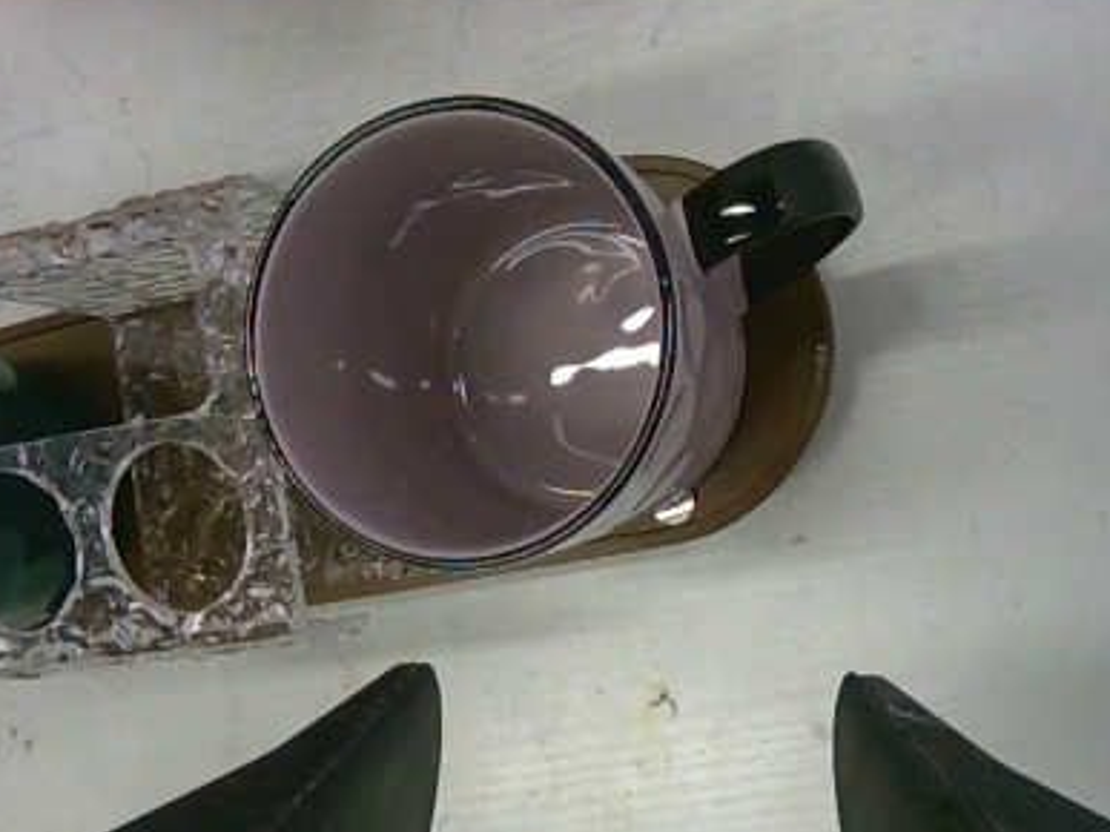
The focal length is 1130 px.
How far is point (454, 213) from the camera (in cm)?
24.6
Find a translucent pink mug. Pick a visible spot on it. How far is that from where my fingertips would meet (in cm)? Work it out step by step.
Where the fingertips would meet: at (631, 695), depth ≈ 14.9 cm
Translucent pink mug: at (497, 339), depth ≈ 28.9 cm
Forward = object depth - fingertip depth = 28.9 - 14.9 = 14.0 cm
Right of the fingertips ≈ -3.7 cm
Down from the fingertips ≈ -7.3 cm
Distance = √(forward² + right² + down²) = √(14.0² + (-3.7)² + (-7.3)²) = 16.2 cm
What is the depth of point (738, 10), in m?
0.303
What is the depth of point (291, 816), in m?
0.092
